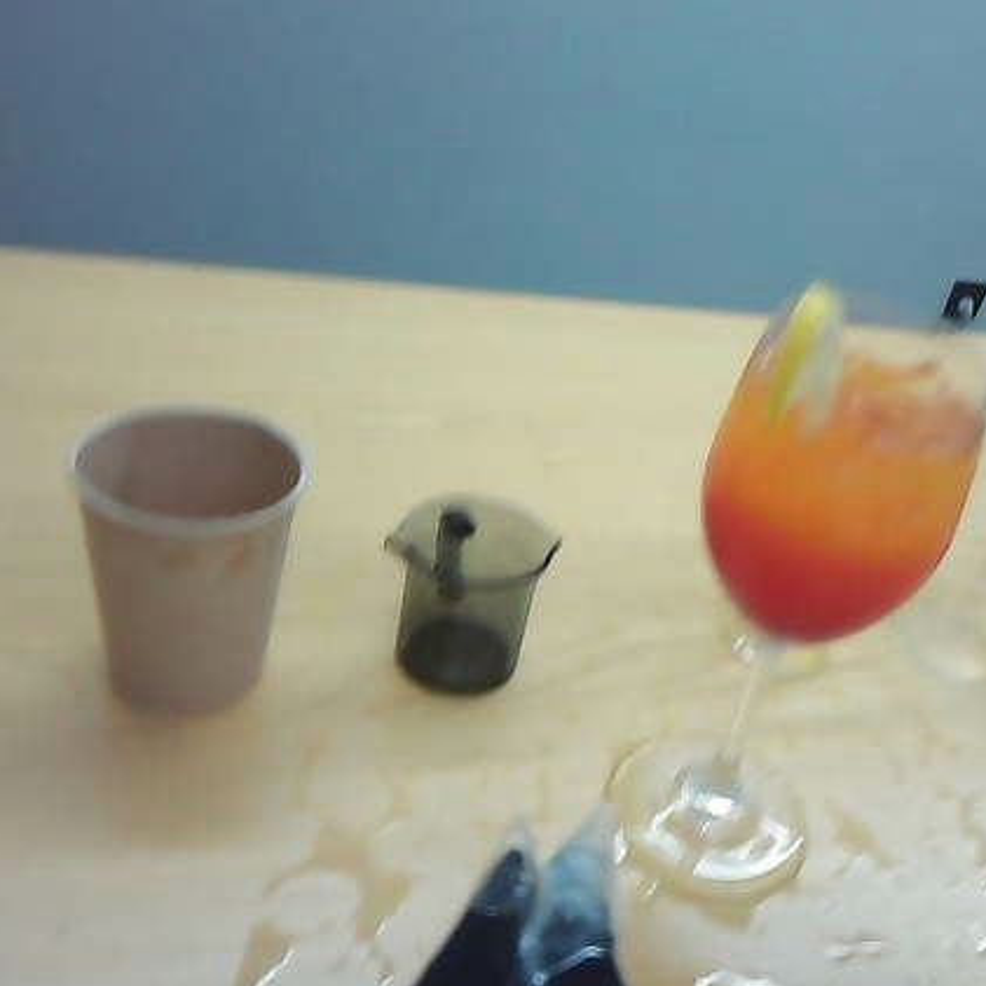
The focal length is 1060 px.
Whats the length of the beige paper cup
Report lengths in m.
Answer:
0.107
Camera-to-lemon slice range (m)?
Answer:
0.276
